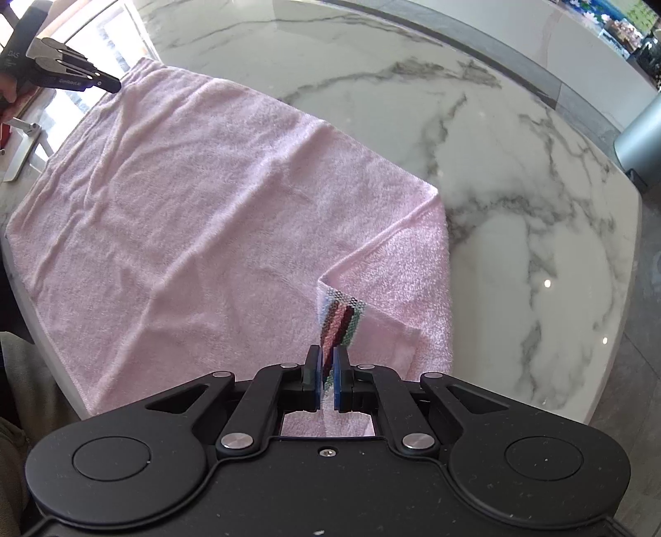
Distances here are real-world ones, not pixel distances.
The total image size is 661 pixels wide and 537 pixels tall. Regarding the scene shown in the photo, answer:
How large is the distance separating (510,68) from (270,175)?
1147mm

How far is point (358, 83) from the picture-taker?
0.276 meters

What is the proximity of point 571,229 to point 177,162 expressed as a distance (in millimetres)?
389

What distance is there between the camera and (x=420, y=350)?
20.3cm

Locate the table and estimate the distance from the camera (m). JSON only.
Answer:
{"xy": [516, 231], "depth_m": 0.232}

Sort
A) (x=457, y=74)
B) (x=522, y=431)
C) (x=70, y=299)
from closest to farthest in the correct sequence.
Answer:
(x=522, y=431), (x=70, y=299), (x=457, y=74)

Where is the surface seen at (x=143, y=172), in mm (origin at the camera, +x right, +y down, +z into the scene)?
(-187, -107, 263)

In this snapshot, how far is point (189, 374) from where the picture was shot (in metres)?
0.215

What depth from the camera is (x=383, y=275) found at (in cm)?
22.4

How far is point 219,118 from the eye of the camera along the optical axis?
274 mm

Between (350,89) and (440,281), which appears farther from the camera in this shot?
(350,89)

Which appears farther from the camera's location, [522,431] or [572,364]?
[572,364]

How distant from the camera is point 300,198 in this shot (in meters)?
0.245

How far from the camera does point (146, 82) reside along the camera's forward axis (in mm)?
302

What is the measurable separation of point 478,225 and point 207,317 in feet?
0.753

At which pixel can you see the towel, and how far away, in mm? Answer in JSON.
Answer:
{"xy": [198, 198], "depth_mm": 249}

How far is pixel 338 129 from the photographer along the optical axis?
26.1cm

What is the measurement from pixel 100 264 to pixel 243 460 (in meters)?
0.284

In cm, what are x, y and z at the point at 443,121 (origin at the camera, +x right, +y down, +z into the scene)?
(11.4, -15.3, 26.1)
